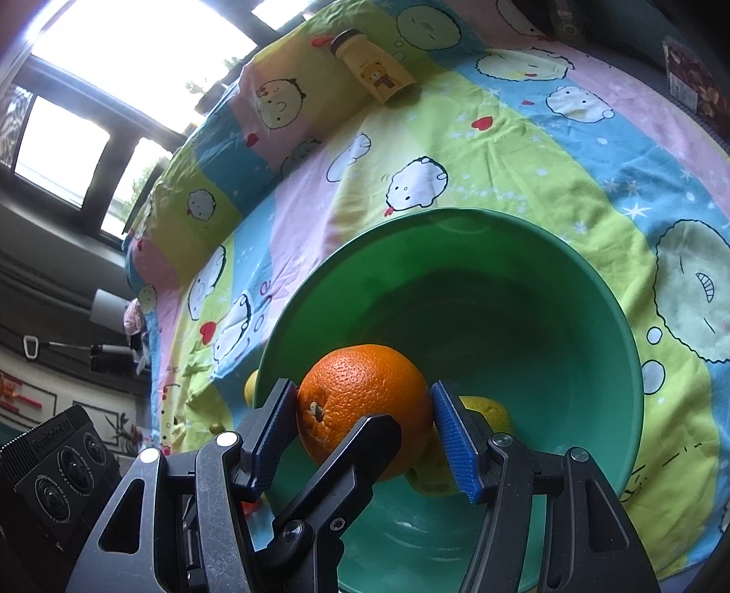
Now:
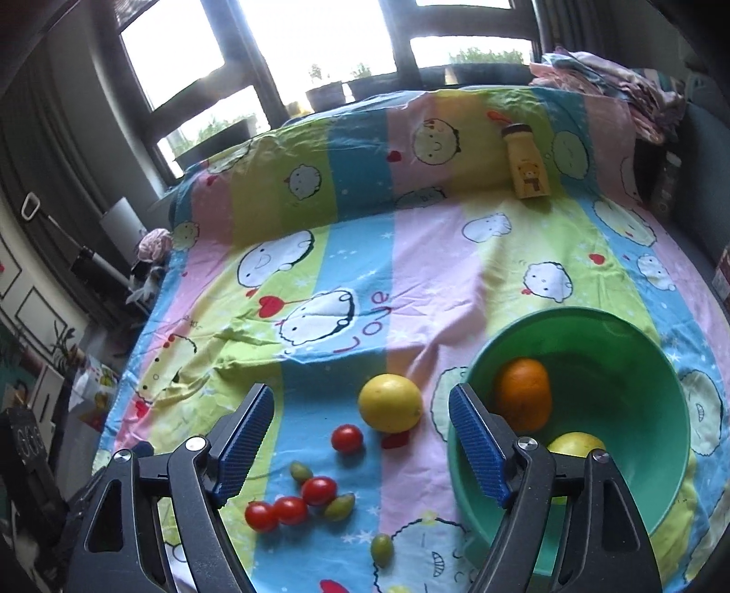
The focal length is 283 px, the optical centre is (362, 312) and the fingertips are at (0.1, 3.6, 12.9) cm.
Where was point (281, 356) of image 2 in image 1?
[211, 377]
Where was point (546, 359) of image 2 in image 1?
[408, 292]
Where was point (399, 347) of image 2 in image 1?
[268, 336]
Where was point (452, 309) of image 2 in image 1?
[307, 275]
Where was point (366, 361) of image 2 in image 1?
[253, 359]
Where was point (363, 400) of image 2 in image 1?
[246, 400]
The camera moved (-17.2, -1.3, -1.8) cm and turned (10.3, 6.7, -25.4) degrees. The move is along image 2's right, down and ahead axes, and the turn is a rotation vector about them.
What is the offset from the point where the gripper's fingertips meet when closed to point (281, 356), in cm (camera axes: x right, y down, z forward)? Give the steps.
Match in image 1: (211, 377)
Lens distortion: too large to triangulate
Estimated depth ≈ 30.5 cm
Right of the camera ≈ -9.1 cm
Down from the camera ≈ 5.0 cm
From the fingertips = (right, down, depth) - fingertips = (-9.1, 5.0, 30.5) - (0.1, 3.6, 12.9) = (-9.2, 1.4, 17.6) cm
Would closing now pinch that exact spot? no
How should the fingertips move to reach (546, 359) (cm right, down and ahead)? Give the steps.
Match in image 1: (408, 292)
Lens distortion: too large to triangulate
Estimated depth ≈ 21.7 cm
Right of the camera ≈ 16.9 cm
Down from the camera ≈ 4.3 cm
From the fingertips = (right, down, depth) - fingertips = (16.9, 4.3, 21.7) - (0.1, 3.6, 12.9) = (16.8, 0.7, 8.8) cm
Would closing now pinch that exact spot? no
